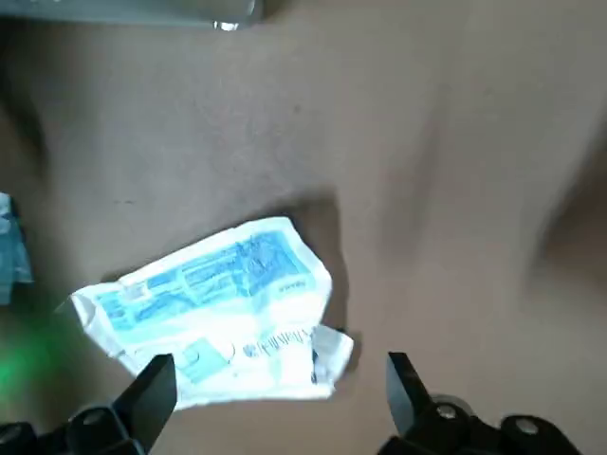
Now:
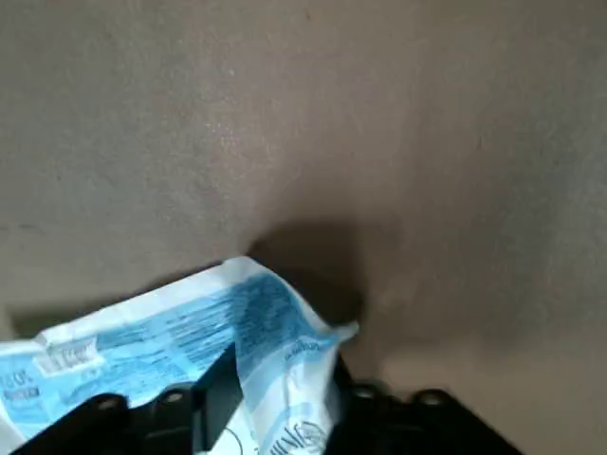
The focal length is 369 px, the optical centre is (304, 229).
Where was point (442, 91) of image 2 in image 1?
[360, 152]
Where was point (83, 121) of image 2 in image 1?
[177, 150]
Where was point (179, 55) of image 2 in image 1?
[231, 122]
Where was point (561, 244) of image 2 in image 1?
[425, 237]
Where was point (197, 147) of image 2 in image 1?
[236, 169]
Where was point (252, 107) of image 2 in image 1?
[266, 151]
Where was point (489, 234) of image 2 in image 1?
[388, 229]
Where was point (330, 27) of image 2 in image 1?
[306, 117]
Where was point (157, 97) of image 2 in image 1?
[218, 141]
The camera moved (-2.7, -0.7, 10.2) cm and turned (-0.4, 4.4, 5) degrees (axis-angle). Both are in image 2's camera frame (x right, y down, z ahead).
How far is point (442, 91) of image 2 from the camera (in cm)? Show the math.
Match in image 1: (360, 152)
Lens distortion: small
Corrected for the turn = (360, 152) rotated by (0.4, -4.4, -5) degrees = (324, 147)
Shift in x = 324 - 442 = -118 px
Pixels from centre = 324 - 304 = 20 px
Depth = (focal length * move right - pixels from centre * move ahead) / shift = (369 * (-2.7) - 20 * 10.2) / (-118) = (-996.3 - 204) / (-118) = -1200.3 / (-118) = 10.2 cm
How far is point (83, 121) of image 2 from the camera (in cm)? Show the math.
Match in image 1: (177, 150)
Lens distortion: small
Corrected for the turn = (177, 150) rotated by (0.4, -4.4, -5) degrees = (137, 158)
Shift in x = 137 - 83 = 54 px
Pixels from centre = 137 - 304 = -167 px
Depth = (focal length * move right - pixels from centre * move ahead) / shift = (369 * (-2.7) - (-167) * 10.2) / 54 = (-996.3 - (-1703.4)) / 54 = 707.1 / 54 = 13.1 cm
